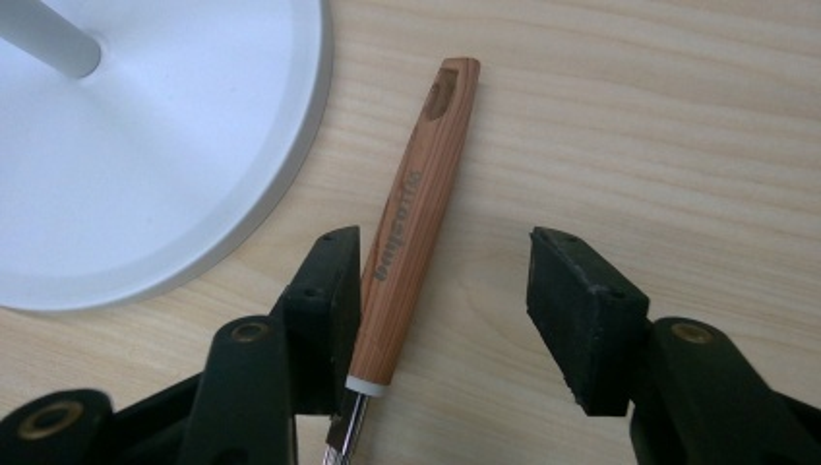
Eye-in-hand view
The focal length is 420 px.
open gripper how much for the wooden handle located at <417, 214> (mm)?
19 mm.
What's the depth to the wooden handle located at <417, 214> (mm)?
138 mm.
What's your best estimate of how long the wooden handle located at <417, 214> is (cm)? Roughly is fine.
11 cm.
